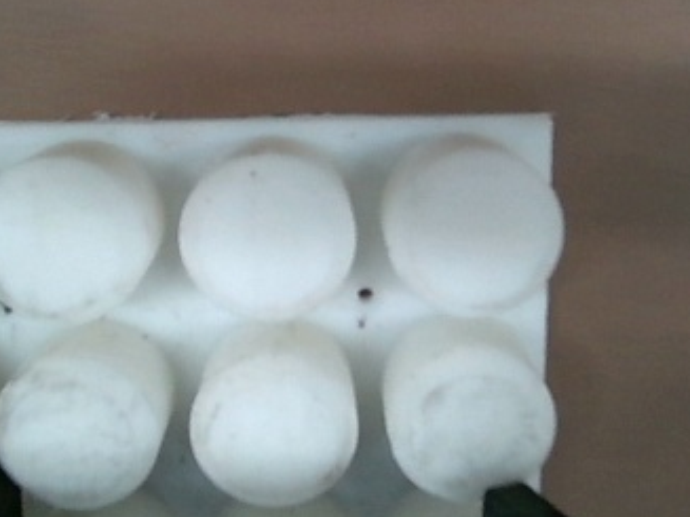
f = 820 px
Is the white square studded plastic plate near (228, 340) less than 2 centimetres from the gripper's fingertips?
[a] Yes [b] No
[b] No
